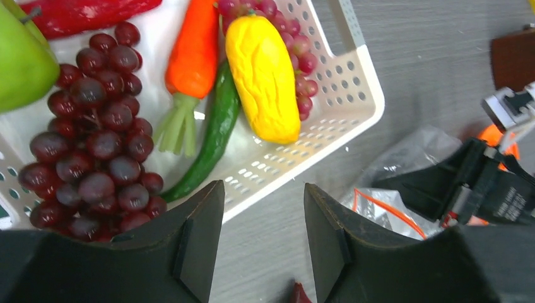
Give the vector from the gripper fingertips to the food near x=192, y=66 in meters, in the camera frame with x right, y down, z forward.
=> [-0.058, -0.088, 0.072]
What is the position of the long green vegetable relative to the gripper's fingertip point, as x, y, z in meters with camera axes x right, y down, z forward?
=> [-0.034, -0.058, 0.093]
